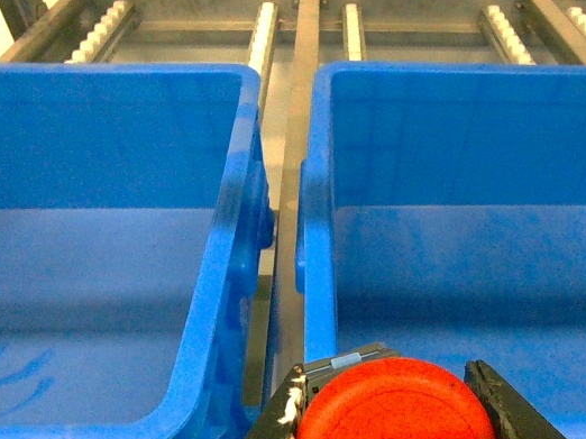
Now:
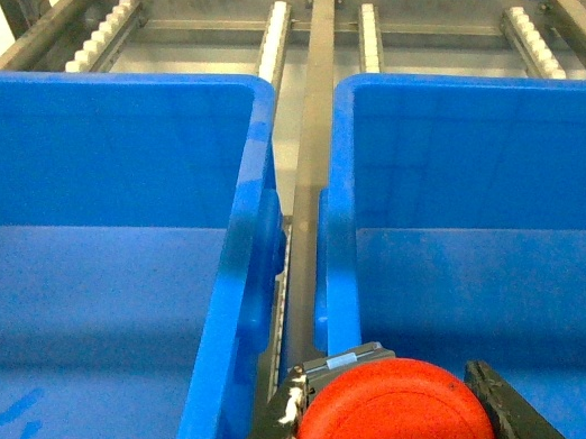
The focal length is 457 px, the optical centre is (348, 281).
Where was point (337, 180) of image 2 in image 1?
[315, 151]
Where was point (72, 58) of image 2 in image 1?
[70, 57]
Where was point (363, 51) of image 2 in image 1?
[346, 48]
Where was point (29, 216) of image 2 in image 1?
[36, 199]
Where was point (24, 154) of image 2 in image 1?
[32, 139]
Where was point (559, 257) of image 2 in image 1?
[525, 230]
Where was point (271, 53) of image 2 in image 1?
[259, 50]
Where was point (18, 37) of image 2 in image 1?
[17, 38]
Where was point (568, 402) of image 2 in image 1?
[530, 354]
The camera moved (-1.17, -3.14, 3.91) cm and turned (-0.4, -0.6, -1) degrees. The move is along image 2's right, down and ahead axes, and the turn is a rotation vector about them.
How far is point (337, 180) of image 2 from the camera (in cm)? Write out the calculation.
Match in image 1: (315, 151)
Lens distortion: small
With the camera's turn undone = (315, 151) rotated by (0.4, 0.6, 1) degrees = (322, 147)
Shift in y = 147 - 180 = -33 px
Pixels from centre = 147 - 281 = -134 px
Depth = (focal length * move down - pixels from centre * move ahead) / shift = (457 * (-3.14) - (-134) * 3.91) / (-33) = (-1434.98 - (-523.94)) / (-33) = -911.04 / (-33) = 27.6 cm
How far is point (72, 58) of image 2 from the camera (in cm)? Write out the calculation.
Match in image 1: (70, 57)
Lens distortion: small
With the camera's turn undone = (70, 57) rotated by (0.4, 0.6, 1) degrees = (80, 50)
Shift in x = 80 - 72 = 8 px, too small to triangulate
Estimated depth ~ 77.1 cm
